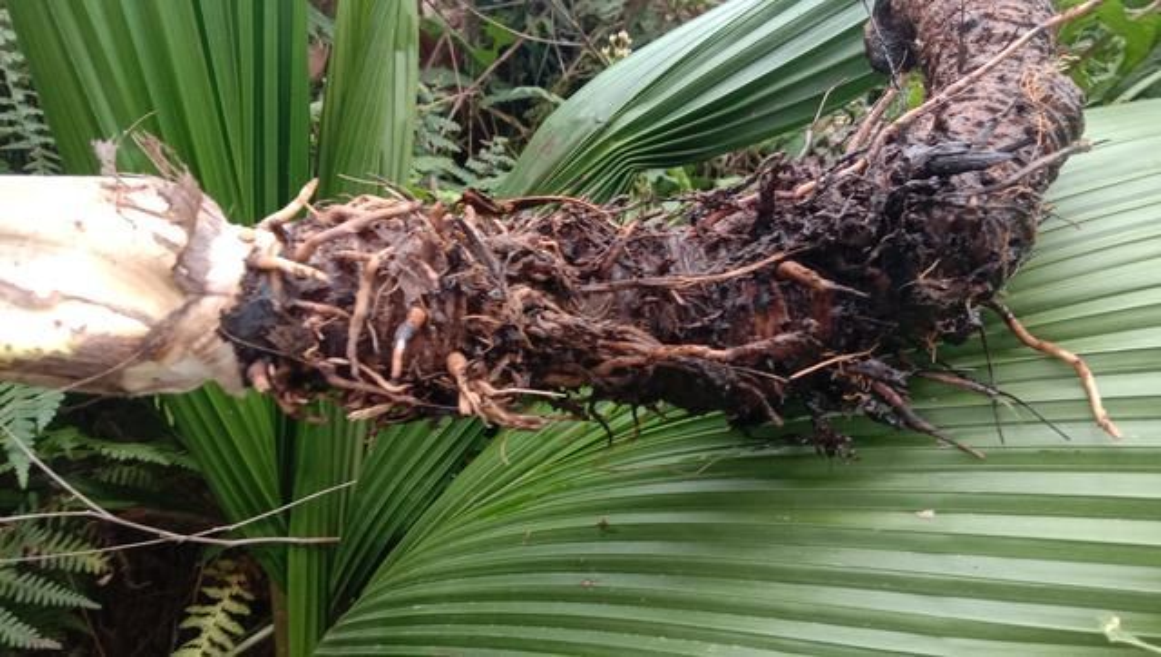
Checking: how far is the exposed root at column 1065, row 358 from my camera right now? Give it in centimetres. 83.8 centimetres from the camera.
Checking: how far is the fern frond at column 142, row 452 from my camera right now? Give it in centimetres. 112.3 centimetres from the camera.
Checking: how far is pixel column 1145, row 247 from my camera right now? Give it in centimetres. 87.7 centimetres from the camera.
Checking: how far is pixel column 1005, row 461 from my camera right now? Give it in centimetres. 80.9 centimetres from the camera.
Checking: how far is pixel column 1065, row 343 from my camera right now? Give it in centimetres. 85.3 centimetres from the camera.
